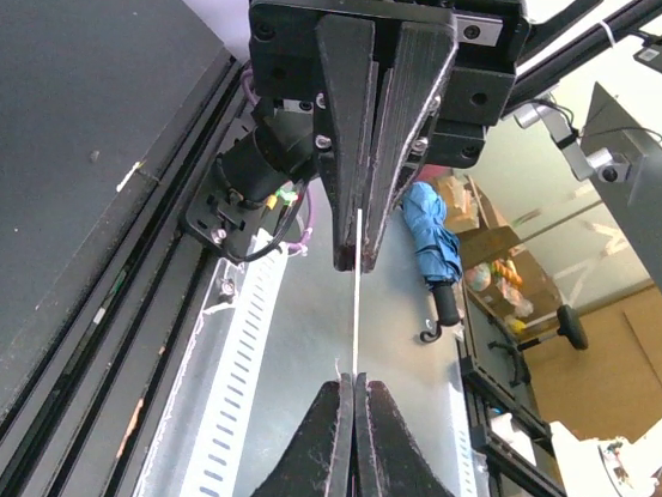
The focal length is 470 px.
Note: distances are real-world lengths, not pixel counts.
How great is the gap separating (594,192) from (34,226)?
3649 mm

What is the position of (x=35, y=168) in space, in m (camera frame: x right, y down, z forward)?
(-0.209, -0.057, 0.338)

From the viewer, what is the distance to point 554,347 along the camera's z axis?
12.099 feet

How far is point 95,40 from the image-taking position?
44.5 centimetres

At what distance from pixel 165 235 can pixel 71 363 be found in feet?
0.429

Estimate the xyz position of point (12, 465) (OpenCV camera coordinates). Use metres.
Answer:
(-0.169, 0.115, 0.256)

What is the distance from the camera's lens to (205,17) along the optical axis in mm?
680

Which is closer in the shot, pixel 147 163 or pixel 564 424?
pixel 147 163

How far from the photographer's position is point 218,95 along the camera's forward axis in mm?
578

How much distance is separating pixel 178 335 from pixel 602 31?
68.2 cm

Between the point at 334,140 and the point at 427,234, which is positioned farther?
the point at 427,234

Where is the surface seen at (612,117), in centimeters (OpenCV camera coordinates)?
(52.1, -24.1, 83.8)

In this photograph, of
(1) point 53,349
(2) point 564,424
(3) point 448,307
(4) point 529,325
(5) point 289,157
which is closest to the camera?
(1) point 53,349

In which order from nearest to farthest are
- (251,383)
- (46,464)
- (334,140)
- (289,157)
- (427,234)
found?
(334,140) < (46,464) < (251,383) < (289,157) < (427,234)

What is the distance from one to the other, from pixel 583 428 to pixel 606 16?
336.7 centimetres

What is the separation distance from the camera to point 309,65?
17.9 centimetres

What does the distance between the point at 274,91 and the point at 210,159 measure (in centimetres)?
31.6

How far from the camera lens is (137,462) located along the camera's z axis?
0.975 ft

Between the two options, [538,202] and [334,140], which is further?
[538,202]

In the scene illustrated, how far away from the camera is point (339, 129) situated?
141 mm

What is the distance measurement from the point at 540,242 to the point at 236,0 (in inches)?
134.50

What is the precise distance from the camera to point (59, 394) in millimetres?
291

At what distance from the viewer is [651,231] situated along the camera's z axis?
0.742 metres
